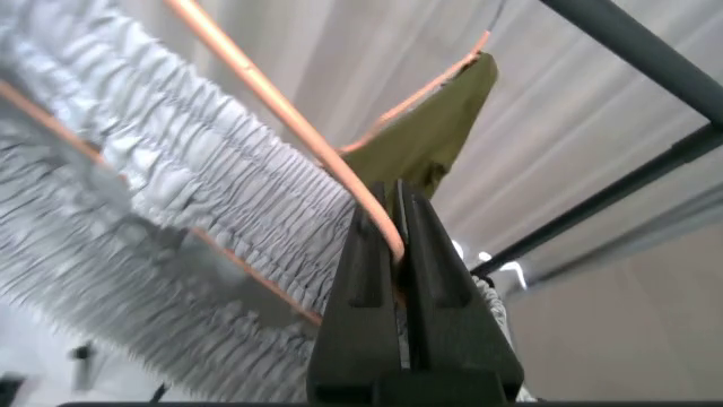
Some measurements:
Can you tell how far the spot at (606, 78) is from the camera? About 93.4 cm.
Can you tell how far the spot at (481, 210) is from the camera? About 138.4 cm.
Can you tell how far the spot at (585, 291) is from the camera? About 142.6 cm.
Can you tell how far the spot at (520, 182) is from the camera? About 125.0 cm.
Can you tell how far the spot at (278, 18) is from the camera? About 87.4 cm.
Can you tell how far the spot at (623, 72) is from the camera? About 91.4 cm.
